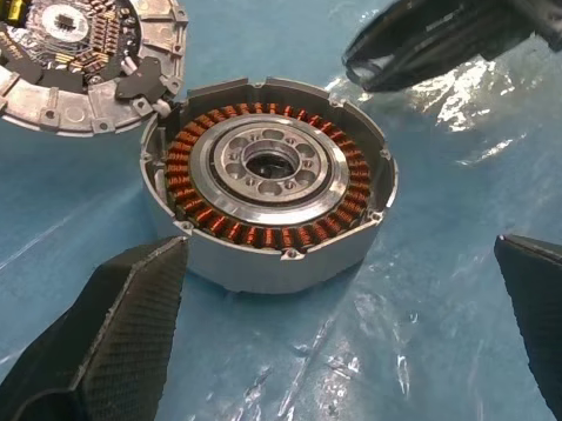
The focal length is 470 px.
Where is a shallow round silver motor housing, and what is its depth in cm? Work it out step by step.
Location: (274, 174)
Edges: (155, 213), (390, 155)
Span in pixels = √((390 − 155)² + (213 − 155)²) = 242 px
Actual span ≈ 8.8 cm
Depth = focal length × actual span ÷ span in pixels = 470 × 8.8 ÷ 242 = 17.1 cm
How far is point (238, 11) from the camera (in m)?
0.303
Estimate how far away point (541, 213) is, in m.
0.216
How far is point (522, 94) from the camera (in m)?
0.287
